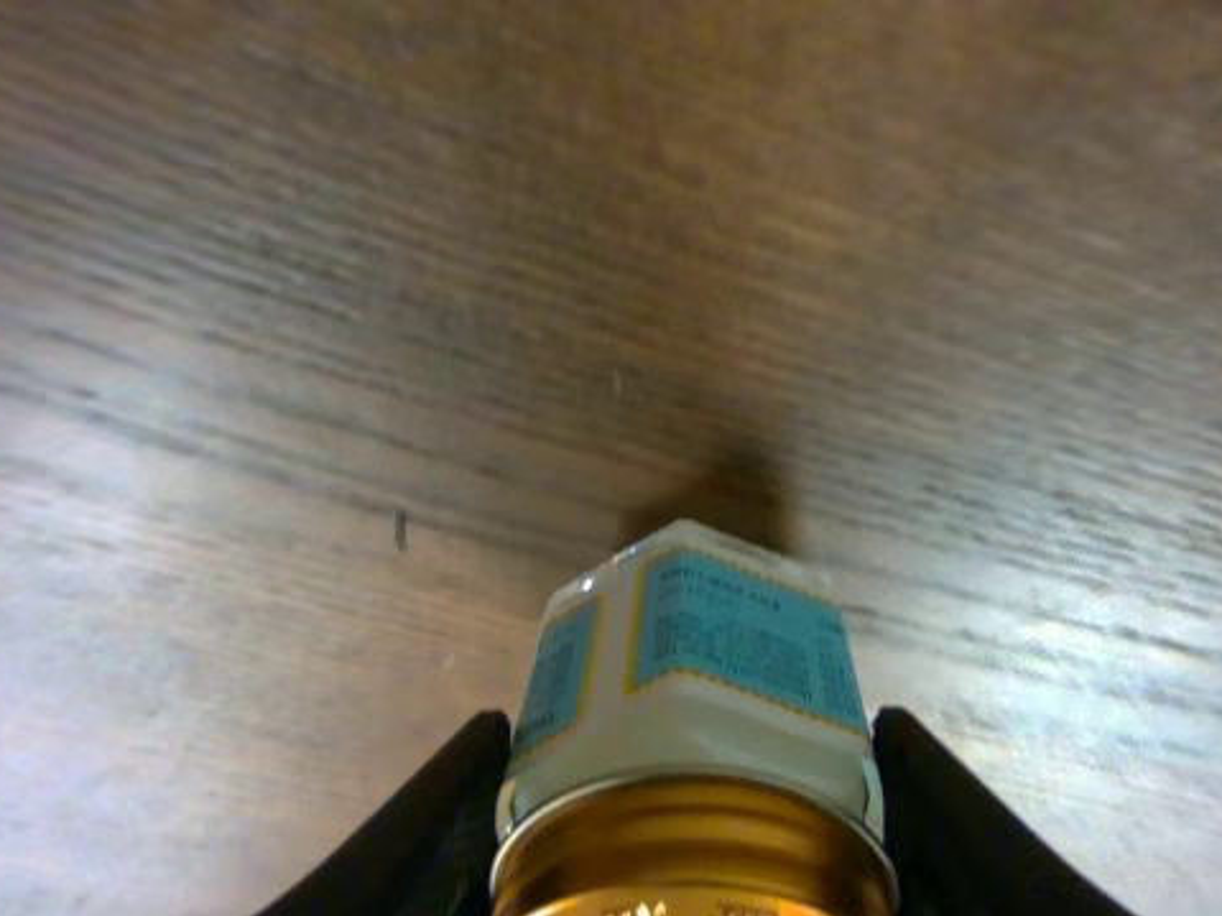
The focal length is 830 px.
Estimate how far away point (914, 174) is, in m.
0.096
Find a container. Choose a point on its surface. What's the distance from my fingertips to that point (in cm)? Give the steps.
Where the fingertips would meet: at (691, 755), depth ≈ 9.5 cm
Container: at (690, 805), depth ≈ 6.7 cm
Forward = object depth - fingertip depth = 6.7 - 9.5 = -2.8 cm
Right of the fingertips ≈ 0.0 cm
Down from the fingertips ≈ -0.6 cm
Total distance = sqrt(forward^2 + right^2 + down^2) = sqrt((-2.8)^2 + 0.0^2 + (-0.6)^2) = 2.9 cm
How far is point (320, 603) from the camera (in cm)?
12.9
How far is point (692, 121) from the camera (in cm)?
9.3
